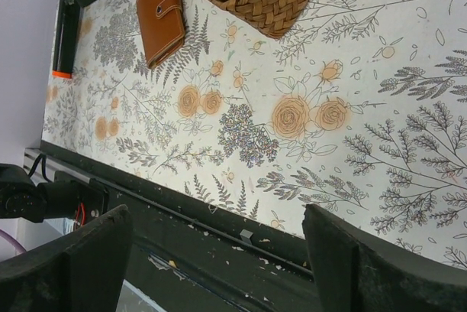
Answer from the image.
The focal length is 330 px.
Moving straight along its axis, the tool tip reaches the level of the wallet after 36cm.
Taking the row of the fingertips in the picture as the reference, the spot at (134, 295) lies below it.
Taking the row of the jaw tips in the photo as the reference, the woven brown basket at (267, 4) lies above it.
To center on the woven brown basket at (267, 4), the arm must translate right.
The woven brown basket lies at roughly 28cm from the camera.
